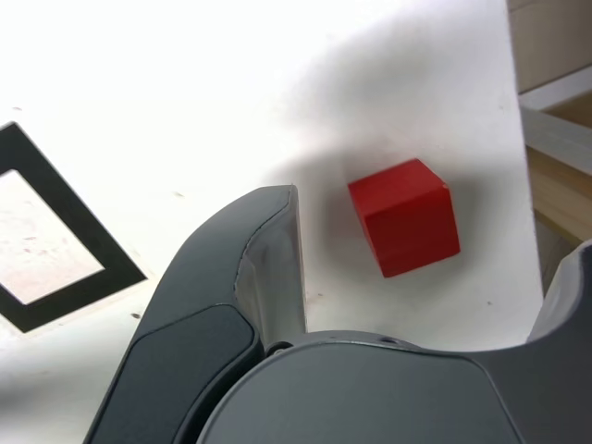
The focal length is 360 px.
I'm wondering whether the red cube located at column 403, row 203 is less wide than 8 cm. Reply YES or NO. YES
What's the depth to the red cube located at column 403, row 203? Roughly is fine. 16 cm
